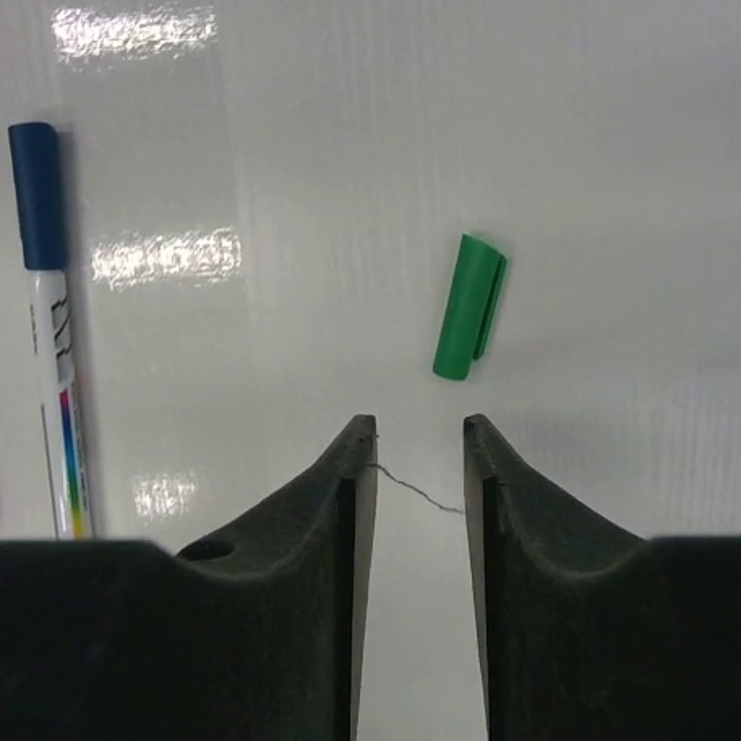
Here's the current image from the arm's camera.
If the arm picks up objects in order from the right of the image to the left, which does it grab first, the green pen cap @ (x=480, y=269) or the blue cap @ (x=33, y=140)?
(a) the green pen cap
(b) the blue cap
a
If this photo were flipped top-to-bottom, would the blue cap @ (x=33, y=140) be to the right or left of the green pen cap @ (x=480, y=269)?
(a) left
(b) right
a
